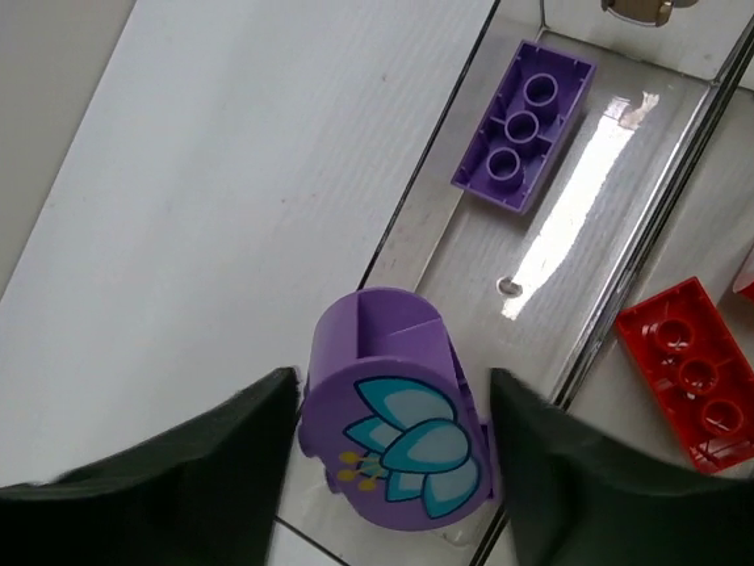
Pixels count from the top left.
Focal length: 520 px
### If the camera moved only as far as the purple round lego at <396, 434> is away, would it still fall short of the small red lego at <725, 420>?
yes

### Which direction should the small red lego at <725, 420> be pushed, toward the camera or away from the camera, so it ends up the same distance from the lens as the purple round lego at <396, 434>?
toward the camera

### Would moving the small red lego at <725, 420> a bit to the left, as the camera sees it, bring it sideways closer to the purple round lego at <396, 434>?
yes

